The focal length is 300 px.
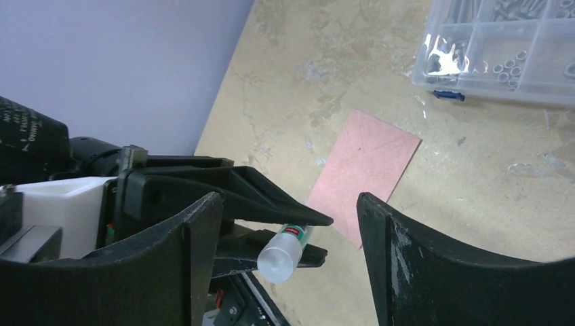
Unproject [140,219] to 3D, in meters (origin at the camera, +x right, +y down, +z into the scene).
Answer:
(-0.081, 0.028, 0.154)

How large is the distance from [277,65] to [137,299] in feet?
1.669

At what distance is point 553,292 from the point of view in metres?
0.043

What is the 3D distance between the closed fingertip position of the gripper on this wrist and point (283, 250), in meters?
0.017

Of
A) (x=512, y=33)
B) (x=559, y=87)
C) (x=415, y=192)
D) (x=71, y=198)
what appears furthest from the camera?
(x=415, y=192)

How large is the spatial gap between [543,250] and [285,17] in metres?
0.492

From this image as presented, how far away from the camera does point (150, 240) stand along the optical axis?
87 mm

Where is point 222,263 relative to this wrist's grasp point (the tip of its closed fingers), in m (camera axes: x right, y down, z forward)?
(-0.041, 0.033, 0.030)

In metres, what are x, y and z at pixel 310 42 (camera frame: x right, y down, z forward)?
(0.029, -0.204, 0.481)

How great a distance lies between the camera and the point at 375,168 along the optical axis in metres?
0.390

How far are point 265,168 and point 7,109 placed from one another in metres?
0.389

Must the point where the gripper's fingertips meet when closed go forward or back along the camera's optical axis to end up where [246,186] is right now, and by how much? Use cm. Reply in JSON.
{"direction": "forward", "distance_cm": 5.2}

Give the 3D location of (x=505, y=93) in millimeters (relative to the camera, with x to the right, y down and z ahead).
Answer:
(196, -68, 268)

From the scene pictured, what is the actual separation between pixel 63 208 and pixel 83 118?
1.736ft

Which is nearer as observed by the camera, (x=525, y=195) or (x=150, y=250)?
(x=150, y=250)

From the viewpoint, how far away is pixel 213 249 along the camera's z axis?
0.437 ft

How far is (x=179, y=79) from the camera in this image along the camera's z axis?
0.626 m

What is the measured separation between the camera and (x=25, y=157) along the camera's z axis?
165 mm

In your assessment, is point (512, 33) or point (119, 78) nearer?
point (512, 33)

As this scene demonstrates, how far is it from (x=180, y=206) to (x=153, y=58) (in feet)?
1.721

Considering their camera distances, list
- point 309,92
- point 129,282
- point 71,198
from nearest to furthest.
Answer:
point 129,282, point 71,198, point 309,92

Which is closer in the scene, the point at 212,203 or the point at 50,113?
the point at 212,203

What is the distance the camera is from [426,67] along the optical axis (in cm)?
31.6

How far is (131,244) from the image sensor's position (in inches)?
3.30

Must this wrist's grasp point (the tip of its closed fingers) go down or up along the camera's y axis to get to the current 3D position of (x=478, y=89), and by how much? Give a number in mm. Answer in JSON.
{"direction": "up", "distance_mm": 101}

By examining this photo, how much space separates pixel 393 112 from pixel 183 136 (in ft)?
1.685

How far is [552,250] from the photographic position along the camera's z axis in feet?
0.885
